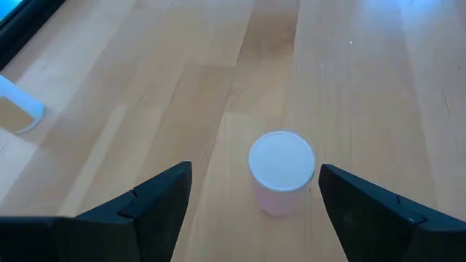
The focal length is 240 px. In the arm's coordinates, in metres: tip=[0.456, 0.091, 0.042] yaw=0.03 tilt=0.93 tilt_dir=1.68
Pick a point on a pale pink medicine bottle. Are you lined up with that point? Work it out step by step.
Pale pink medicine bottle: at (281, 175)
Going straight down, the gripper lands at: (256, 174)
Gap right in the image ~ 0.010 m
Gap up in the image ~ -0.006 m
Image right, in the arm's axes = (cos(yaw), sin(yaw)) = (cos(0.03), sin(0.03)) = (1.000, 0.030)
Image up, in the arm's axes = (-sin(yaw), cos(yaw)) = (-0.030, 1.000)
Move = gap right * image right + gap up * image up = 0.010 * (1.000, 0.030) + (-0.006) * (-0.030, 1.000) = (0.010, -0.006) m
New position = tip + move = (0.456, 0.091) + (0.010, -0.006) = (0.466, 0.085) m
Length of the move = sqrt(0.010**2 + (-0.006)**2) = 0.012 m
Lined up (within 0.02 m)? 0.012 < 0.02, so yes
